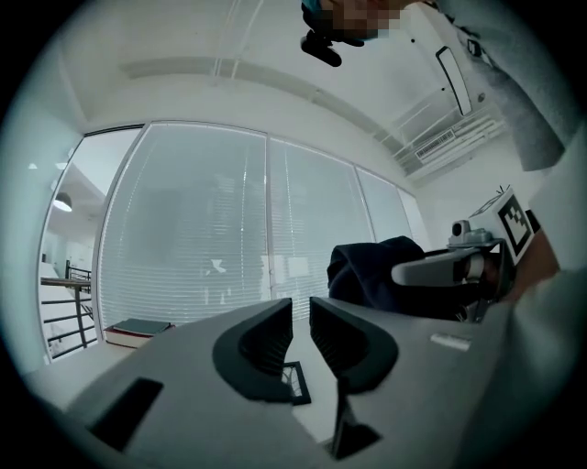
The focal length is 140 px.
the depth at the spot at (x=255, y=158)? Roughly is fine. 1.0 m
Let me know the depth of the spot at (x=223, y=161). Roughly is fine. 0.9 m
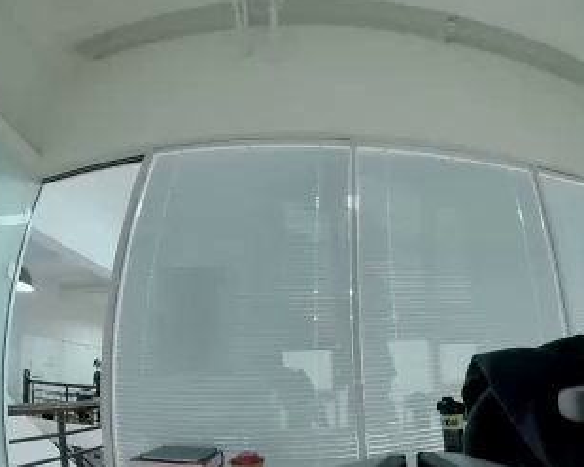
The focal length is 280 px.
the depth at the spot at (x=174, y=225)? Roughly is fine. 1.5 m
Let me know the depth of the spot at (x=492, y=259). Roughly is fine. 1.2 m
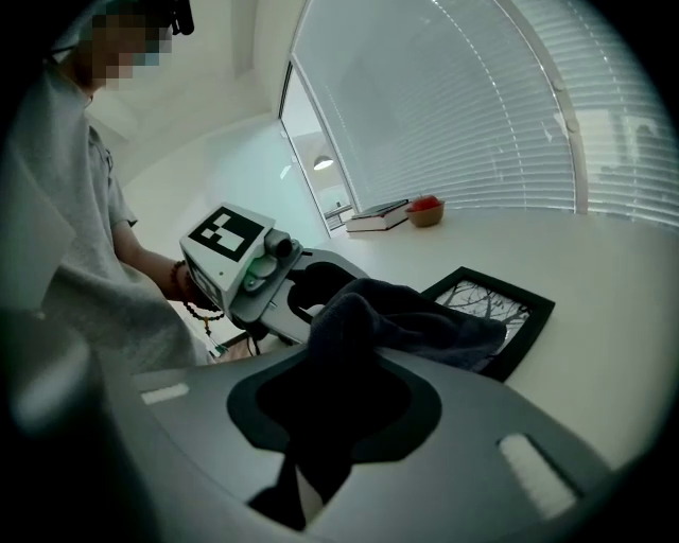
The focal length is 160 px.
the depth at the spot at (x=375, y=185)? Roughly is fine. 0.8 m
Let me know the depth of the spot at (x=337, y=216). Roughly is fine. 2.2 m
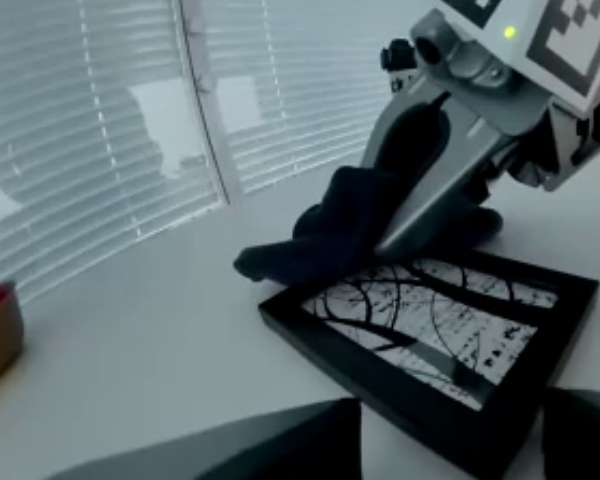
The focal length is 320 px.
the depth at the spot at (x=413, y=5)? Roughly is fine. 0.9 m
Let me know the depth of the spot at (x=517, y=50). Roughly is fine. 0.1 m
